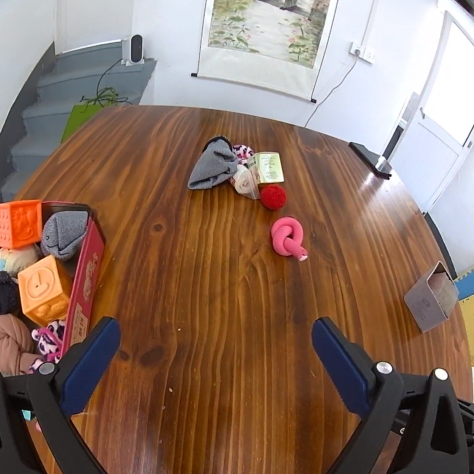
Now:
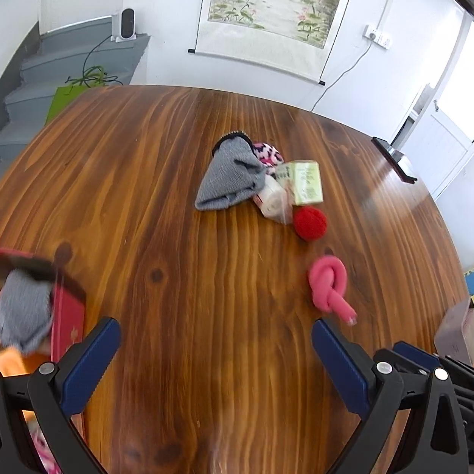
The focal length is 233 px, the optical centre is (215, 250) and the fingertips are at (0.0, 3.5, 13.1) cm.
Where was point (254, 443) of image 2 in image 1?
[224, 354]
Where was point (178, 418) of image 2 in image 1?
[163, 324]
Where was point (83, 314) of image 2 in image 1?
[102, 250]
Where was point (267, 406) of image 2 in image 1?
[236, 322]
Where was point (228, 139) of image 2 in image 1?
[213, 142]
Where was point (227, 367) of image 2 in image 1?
[205, 285]
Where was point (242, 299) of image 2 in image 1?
[218, 243]
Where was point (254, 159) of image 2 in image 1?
[229, 152]
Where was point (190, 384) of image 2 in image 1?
[175, 296]
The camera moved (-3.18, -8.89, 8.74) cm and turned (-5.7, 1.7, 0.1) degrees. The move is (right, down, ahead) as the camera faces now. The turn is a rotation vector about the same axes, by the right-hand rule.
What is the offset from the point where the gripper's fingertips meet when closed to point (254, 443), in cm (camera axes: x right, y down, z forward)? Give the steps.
In image 1: (224, 354)
Lens distortion: too large to triangulate
Depth ≈ 15.5 cm
Right of the camera ≈ 3.5 cm
Down from the camera ≈ 17.5 cm
From the fingertips = (right, down, depth) − fingertips = (3.5, 17.5, 15.5) − (0.0, 3.5, 13.1) = (3.5, 14.0, 2.4) cm
Between the fingers? no
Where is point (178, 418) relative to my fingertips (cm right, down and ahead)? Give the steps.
In image 1: (163, 324)
Lens distortion: too large to triangulate
Depth ≈ 16.1 cm
Right of the camera ≈ -3.2 cm
Down from the camera ≈ 14.5 cm
From the fingertips = (right, down, depth) − fingertips = (-3.2, 14.5, 16.1) − (0.0, 3.5, 13.1) = (-3.2, 11.0, 3.0) cm
Between the fingers? no
